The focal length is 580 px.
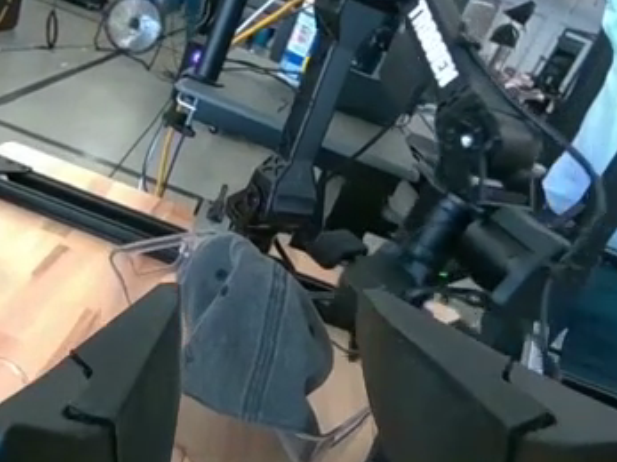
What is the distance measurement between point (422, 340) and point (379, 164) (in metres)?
0.964

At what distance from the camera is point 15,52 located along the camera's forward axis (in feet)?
13.082

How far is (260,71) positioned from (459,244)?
0.879 metres

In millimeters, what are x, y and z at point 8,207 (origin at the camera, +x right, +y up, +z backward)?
(-386, 30, -692)

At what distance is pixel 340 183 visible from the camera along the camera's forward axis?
3.458 ft

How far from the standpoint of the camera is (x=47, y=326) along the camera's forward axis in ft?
1.773

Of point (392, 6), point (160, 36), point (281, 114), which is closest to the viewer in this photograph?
point (392, 6)

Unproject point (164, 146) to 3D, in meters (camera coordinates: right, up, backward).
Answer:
(-0.319, 0.186, -1.234)

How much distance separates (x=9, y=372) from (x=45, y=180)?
14.30 inches

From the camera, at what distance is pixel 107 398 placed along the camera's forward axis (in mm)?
62

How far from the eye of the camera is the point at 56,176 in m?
0.793

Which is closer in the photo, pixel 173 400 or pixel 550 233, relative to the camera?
pixel 173 400

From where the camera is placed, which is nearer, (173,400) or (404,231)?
(173,400)

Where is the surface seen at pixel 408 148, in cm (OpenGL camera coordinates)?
(19.3, 16.6, -118.5)

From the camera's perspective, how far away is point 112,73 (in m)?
4.461

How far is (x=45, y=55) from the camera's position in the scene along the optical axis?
4.179 metres

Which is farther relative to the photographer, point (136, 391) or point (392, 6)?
point (392, 6)

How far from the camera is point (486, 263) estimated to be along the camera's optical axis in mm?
488

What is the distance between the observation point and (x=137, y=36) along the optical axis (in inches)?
185.30

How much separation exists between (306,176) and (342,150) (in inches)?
13.30

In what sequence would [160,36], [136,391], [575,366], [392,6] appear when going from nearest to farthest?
[136,391], [392,6], [575,366], [160,36]

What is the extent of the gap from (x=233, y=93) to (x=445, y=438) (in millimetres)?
1038

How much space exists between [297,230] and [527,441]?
0.661 meters
